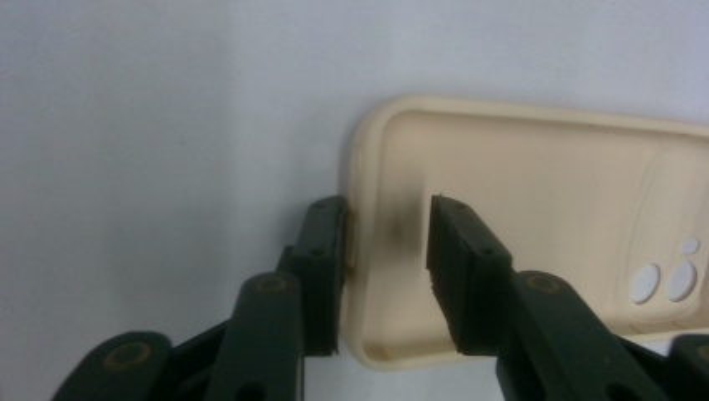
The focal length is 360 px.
estimated 3D distance, the phone case @ (x=535, y=233) to the spot at pixel (x=206, y=249)	11.0 centimetres
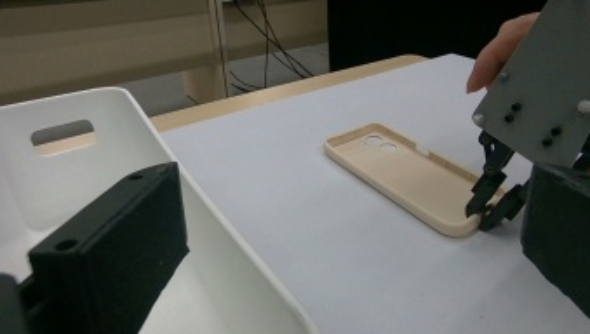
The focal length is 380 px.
estimated 3D distance, the spot at pixel (x=502, y=105) to the spot at pixel (x=164, y=232)	18.0 centimetres
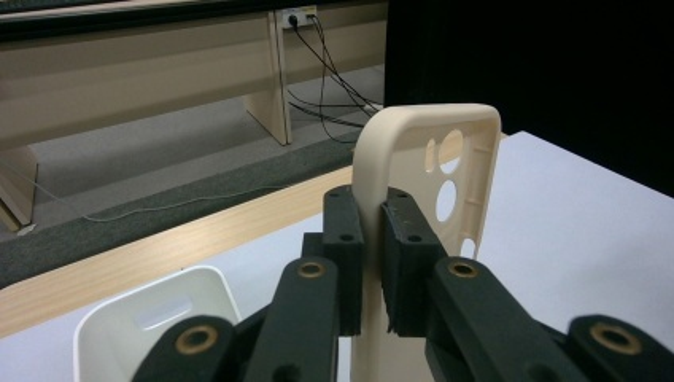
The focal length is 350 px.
estimated 3D distance, the spot at pixel (x=499, y=96) to the case @ (x=422, y=182)	117.4 centimetres
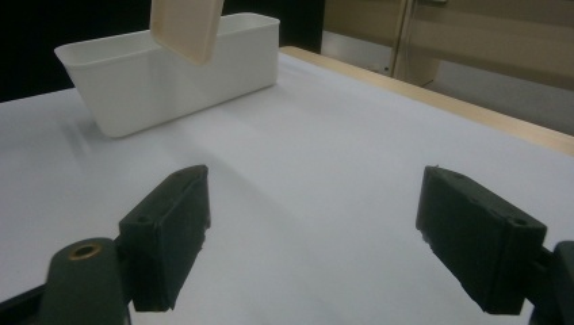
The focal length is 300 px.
estimated 3D distance, the spot at pixel (x=257, y=217) to the bin @ (x=168, y=75)	21.4 centimetres
